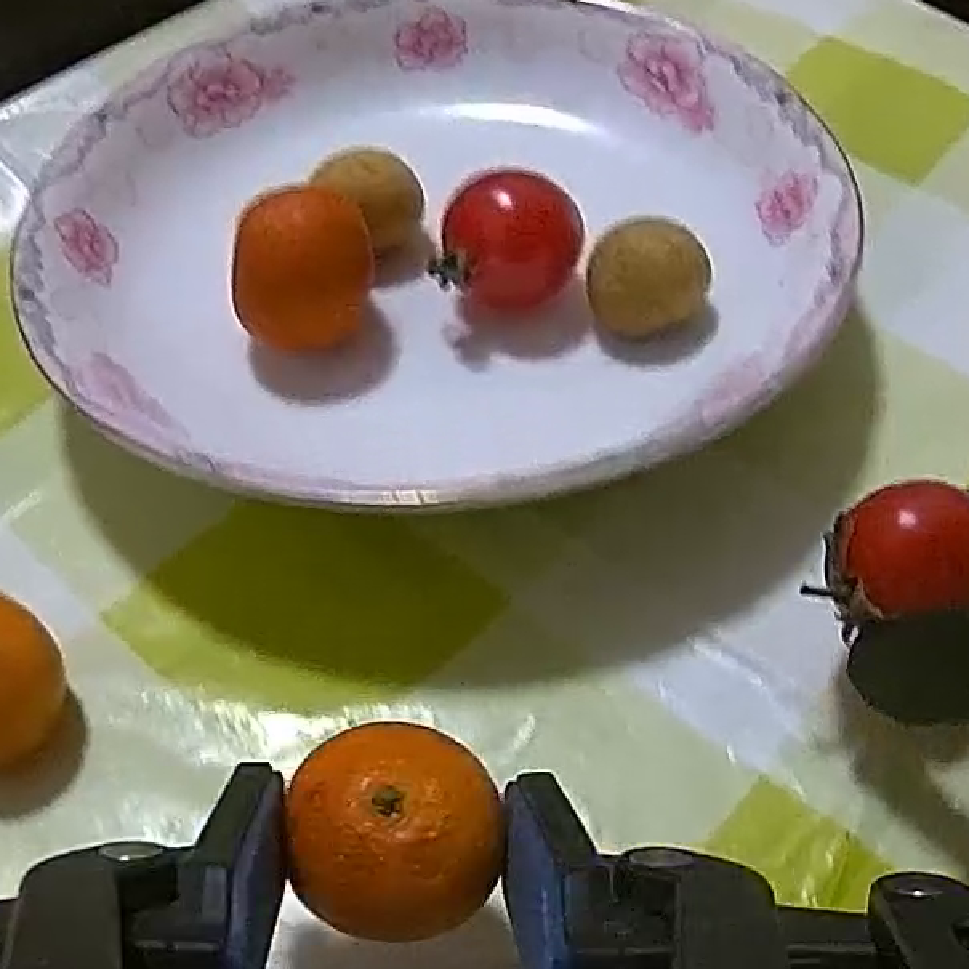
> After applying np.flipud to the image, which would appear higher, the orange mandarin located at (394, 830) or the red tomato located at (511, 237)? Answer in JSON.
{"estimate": "the orange mandarin"}
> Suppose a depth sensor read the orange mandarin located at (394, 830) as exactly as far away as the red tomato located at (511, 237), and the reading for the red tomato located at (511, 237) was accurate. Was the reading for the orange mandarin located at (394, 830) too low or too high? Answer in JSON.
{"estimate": "too high"}
